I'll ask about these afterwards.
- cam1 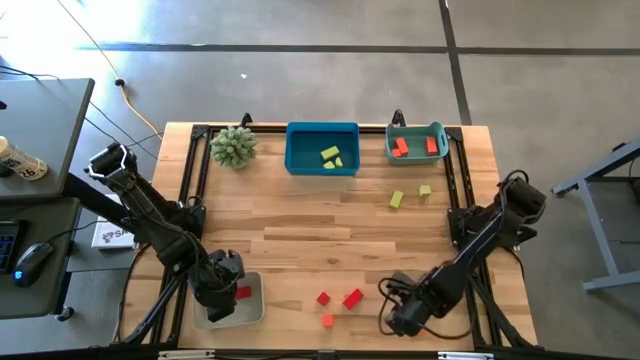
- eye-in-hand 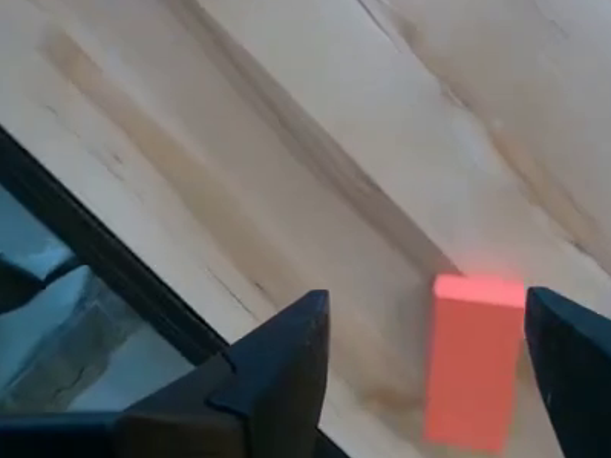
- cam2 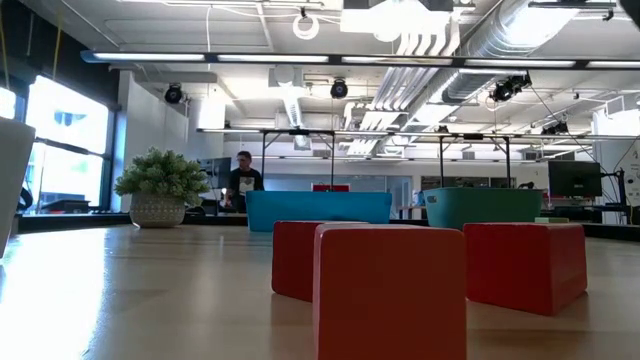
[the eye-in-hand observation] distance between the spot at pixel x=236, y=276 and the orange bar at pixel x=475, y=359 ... 9.4 centimetres
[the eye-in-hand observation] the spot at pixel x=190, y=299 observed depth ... 21.1 centimetres
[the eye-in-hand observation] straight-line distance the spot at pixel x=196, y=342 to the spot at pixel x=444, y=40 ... 15.3 centimetres
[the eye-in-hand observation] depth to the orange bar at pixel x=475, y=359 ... 16.2 centimetres
